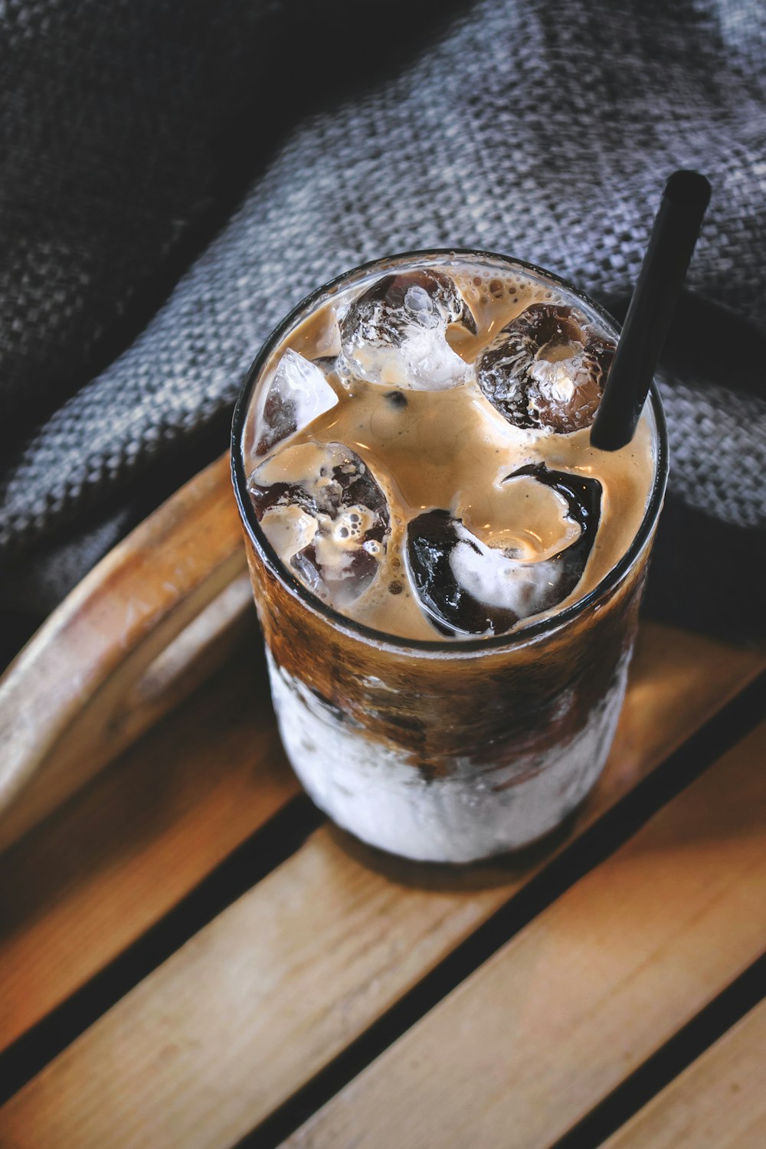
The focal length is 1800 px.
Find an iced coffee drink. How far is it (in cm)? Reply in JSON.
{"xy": [443, 551], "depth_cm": 36.3}
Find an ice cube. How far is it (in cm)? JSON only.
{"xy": [496, 571], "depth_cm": 35.9}
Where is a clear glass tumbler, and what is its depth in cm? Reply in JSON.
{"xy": [453, 695], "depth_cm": 35.5}
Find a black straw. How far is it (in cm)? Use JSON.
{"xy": [650, 308], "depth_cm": 32.0}
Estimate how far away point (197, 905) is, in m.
0.468
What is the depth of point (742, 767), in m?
0.473
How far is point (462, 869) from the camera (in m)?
0.464
